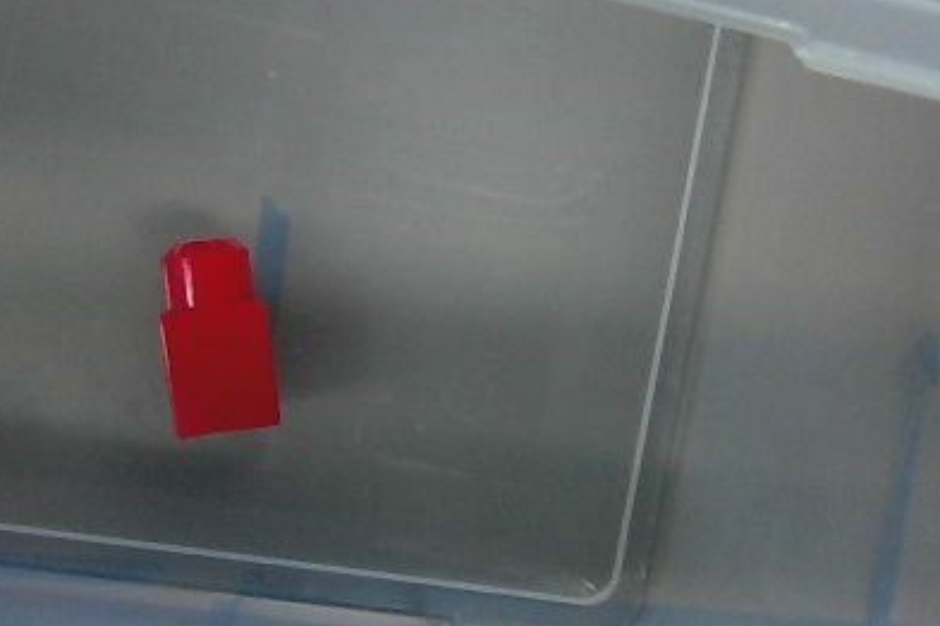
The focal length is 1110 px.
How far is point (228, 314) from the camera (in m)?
0.32
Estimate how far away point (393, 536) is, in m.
0.37
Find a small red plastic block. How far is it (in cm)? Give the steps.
Pixel: (221, 366)
Opposite edges: (202, 239), (229, 431)
Apparent size = sqrt((229 - 202)^2 + (431 - 239)^2) = 194 px
Actual size: about 5.7 cm
Distance = focal length * actual size / apparent size = 1110 * 5.7 / 194 = 32.6 cm
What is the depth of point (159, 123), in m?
0.35
